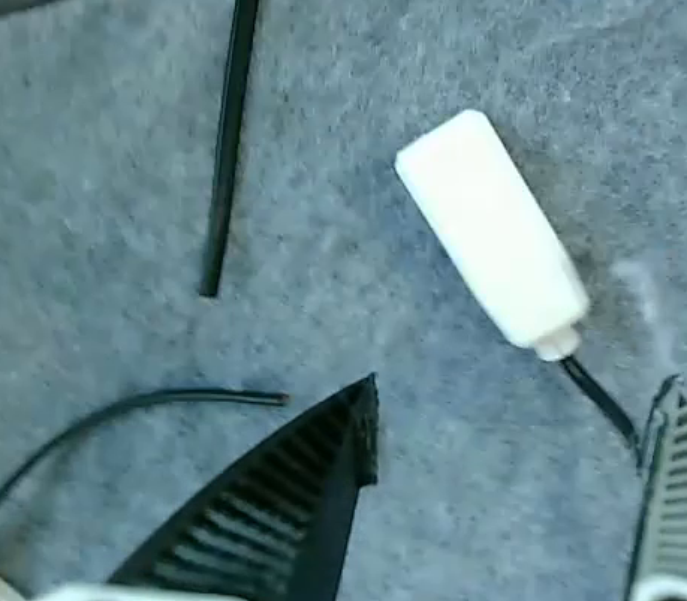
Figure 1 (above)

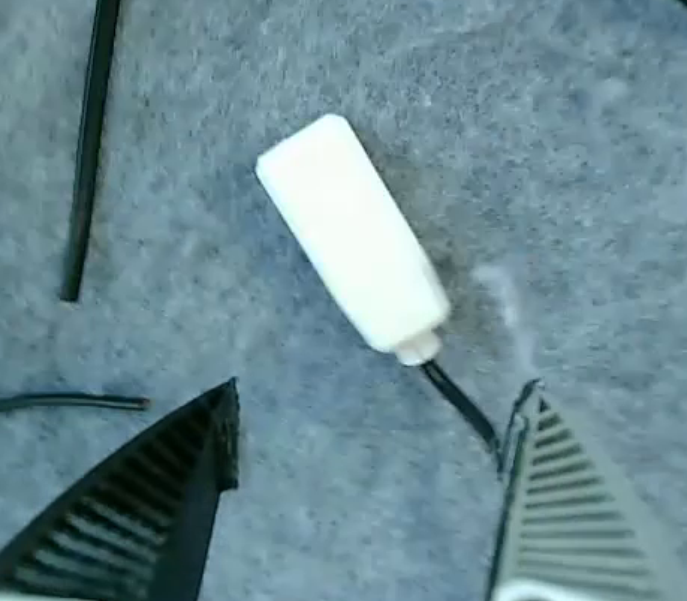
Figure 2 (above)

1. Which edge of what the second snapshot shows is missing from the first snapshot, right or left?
right
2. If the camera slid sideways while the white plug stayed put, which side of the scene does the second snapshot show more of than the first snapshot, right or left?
right
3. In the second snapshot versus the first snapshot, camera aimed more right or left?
right
